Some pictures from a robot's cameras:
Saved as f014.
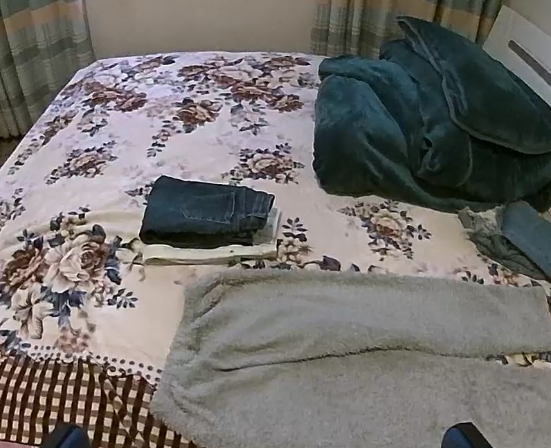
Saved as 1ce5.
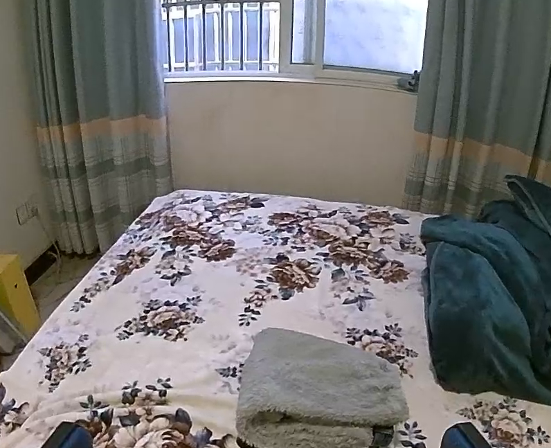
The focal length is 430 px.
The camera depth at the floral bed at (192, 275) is 1.30 m.
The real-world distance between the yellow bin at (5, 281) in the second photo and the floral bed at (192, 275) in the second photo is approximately 0.94 m.
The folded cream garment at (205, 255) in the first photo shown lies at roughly 0.94 m from the camera.
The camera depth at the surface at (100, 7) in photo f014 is 1.88 m.
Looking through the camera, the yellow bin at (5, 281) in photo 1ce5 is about 1.55 m away.
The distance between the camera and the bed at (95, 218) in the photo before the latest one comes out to 1.03 m.
